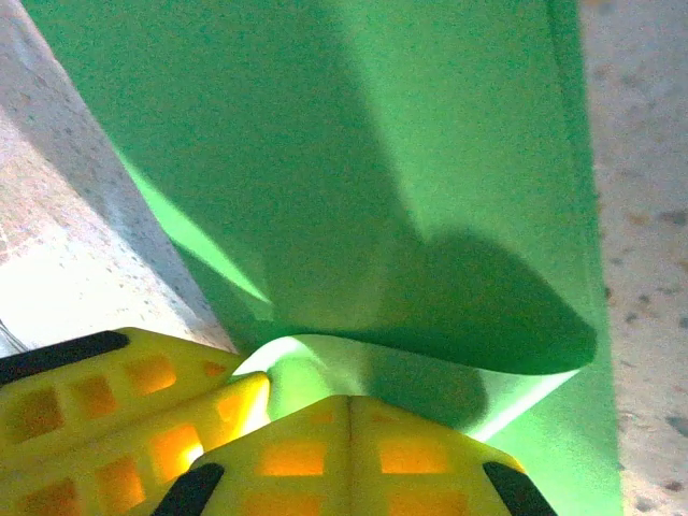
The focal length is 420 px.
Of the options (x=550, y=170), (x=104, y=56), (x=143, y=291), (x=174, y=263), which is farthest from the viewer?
(x=143, y=291)

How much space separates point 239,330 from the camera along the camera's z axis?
0.118 meters

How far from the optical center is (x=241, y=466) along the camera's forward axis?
0.064 metres

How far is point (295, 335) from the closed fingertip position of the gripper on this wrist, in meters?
0.023

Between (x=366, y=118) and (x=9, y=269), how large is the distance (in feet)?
1.136

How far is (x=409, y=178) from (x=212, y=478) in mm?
52

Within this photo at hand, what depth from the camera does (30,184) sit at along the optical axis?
172mm

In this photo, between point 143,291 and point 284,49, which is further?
point 143,291

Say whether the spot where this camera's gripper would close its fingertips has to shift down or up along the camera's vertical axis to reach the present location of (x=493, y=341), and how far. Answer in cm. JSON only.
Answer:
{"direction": "up", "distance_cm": 2.2}

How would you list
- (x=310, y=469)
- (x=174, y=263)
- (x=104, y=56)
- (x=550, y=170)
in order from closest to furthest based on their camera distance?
(x=550, y=170)
(x=310, y=469)
(x=104, y=56)
(x=174, y=263)

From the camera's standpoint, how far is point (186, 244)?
0.367 feet

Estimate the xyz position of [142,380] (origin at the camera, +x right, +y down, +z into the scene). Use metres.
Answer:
(-0.050, 0.029, 0.102)

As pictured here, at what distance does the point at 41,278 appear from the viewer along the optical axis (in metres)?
0.250

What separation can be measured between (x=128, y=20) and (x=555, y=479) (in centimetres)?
11.6

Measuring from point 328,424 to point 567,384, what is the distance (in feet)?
0.133

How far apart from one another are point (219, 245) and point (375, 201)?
0.166 ft

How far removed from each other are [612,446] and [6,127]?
0.677 feet

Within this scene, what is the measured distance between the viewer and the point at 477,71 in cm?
4.8

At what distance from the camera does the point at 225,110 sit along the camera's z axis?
7.7 centimetres

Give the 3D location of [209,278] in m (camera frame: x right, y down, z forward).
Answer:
(-0.037, 0.005, 0.114)

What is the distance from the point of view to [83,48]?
0.096 m

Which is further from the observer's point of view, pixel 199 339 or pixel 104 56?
pixel 199 339

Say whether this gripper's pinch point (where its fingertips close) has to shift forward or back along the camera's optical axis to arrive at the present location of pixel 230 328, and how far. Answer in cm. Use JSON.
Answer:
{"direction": "forward", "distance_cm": 2.8}

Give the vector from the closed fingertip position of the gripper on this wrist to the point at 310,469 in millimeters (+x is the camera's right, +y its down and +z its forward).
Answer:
(-7, 1, -21)

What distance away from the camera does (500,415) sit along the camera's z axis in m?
0.070

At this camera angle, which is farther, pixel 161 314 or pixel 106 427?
pixel 161 314

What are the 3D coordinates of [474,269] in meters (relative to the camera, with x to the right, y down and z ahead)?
(0.019, 0.001, 0.061)
